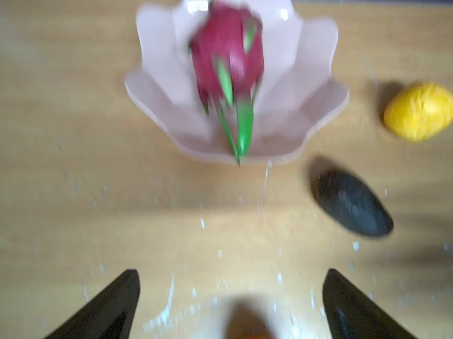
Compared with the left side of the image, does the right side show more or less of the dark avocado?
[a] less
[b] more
b
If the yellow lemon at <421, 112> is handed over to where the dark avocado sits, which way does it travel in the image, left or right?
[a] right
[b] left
b
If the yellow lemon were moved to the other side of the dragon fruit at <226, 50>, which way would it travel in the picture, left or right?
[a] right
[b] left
b
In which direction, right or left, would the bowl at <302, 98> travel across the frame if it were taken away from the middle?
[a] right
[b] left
a
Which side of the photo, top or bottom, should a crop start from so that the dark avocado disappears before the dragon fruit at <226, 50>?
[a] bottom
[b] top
a
